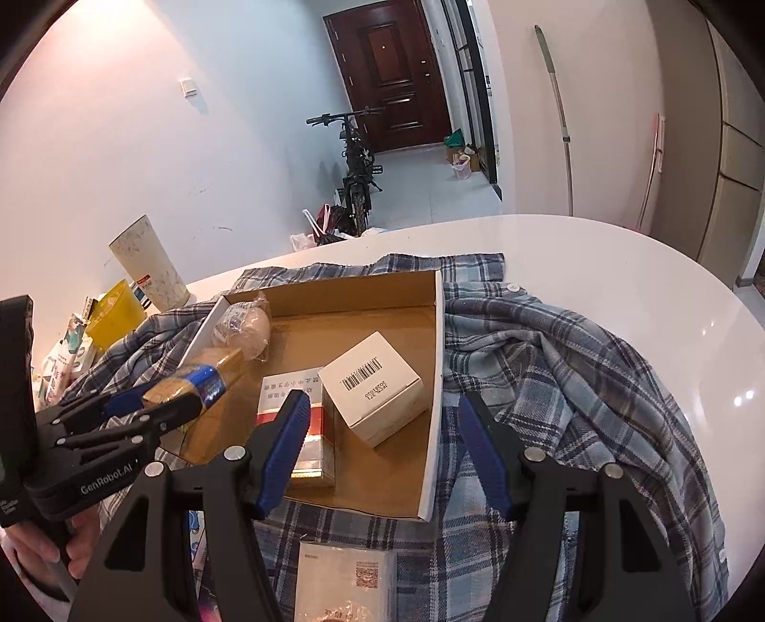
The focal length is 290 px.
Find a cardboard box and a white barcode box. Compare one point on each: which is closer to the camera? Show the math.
Cardboard box: pixel (320, 320), depth ≈ 28.6 cm
White barcode box: pixel (376, 392), depth ≈ 16.8 cm
Compare the depths: 16.8 < 28.6
Closer to the camera: white barcode box
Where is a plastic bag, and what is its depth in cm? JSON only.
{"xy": [243, 327], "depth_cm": 23.1}
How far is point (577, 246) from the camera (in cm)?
29.1
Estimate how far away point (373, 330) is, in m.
0.259
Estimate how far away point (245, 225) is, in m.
1.231
